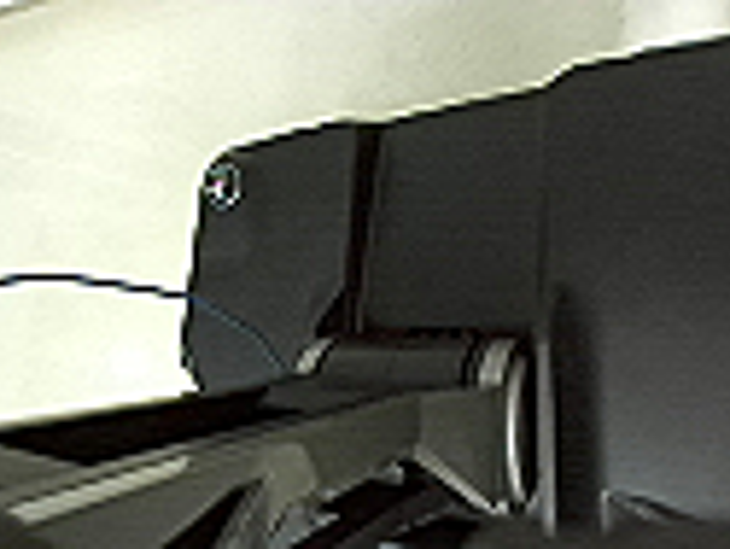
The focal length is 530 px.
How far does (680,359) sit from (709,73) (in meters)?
0.214

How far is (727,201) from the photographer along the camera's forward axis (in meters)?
0.380

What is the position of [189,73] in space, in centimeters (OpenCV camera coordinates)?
(-36.0, -41.5, 107.9)

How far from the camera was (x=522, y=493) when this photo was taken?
357mm

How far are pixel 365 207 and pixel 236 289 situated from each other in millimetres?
176

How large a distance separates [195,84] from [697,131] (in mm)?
938

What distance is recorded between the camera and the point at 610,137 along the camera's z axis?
417 millimetres

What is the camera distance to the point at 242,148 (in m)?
0.635

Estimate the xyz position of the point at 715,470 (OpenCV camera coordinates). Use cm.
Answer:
(23.7, 13.3, 35.8)

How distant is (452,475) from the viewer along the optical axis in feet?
1.037

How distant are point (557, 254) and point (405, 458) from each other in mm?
218

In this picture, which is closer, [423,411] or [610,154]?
[423,411]

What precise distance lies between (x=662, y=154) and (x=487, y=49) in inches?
17.71

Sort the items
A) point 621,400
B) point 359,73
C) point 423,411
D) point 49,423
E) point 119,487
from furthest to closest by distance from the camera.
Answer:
point 359,73 → point 621,400 → point 423,411 → point 49,423 → point 119,487

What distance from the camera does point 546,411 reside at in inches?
14.58

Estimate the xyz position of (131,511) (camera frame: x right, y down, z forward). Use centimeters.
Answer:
(-6.7, 6.8, 15.0)

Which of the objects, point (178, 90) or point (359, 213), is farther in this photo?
point (178, 90)

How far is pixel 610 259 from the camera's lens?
401 millimetres

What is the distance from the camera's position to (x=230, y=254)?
61.3cm

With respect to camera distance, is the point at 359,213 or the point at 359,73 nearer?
the point at 359,213

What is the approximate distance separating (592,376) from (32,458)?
0.351 meters

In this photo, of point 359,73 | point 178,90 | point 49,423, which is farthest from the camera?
point 178,90

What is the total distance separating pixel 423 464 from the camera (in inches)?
11.75
